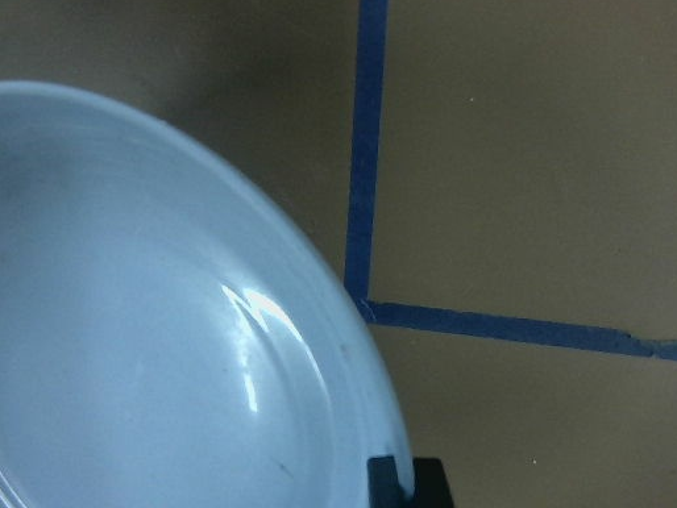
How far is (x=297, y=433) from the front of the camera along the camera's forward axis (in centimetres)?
16.7

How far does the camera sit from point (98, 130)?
0.151 m

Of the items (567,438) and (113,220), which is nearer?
(113,220)

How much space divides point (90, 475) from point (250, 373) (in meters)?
0.066

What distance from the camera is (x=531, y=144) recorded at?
21.5 cm

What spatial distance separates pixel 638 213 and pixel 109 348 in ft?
0.590

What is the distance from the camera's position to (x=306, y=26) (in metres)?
0.220

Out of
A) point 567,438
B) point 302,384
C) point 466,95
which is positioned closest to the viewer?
point 302,384

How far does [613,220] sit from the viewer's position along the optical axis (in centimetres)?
21.6

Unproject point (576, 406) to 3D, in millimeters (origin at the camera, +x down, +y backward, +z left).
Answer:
(60, -236, -93)

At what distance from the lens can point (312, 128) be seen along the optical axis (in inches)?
8.98

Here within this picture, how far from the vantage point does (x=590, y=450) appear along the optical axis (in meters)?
0.240

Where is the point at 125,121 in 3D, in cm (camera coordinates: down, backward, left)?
(-3.1, -14.7, 5.0)

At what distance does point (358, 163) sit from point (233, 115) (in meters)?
0.050

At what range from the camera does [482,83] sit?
21.3 cm

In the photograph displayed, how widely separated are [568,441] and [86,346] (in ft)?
0.599

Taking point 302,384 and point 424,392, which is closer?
point 302,384

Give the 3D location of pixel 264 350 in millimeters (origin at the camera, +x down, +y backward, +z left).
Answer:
(26, -165, 20)

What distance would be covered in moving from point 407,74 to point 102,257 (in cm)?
11.9

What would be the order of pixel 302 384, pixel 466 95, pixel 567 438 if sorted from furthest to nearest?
pixel 567 438 > pixel 466 95 > pixel 302 384

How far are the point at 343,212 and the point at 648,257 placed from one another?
0.368ft

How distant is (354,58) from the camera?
8.63 inches

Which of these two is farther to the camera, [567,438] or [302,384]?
[567,438]
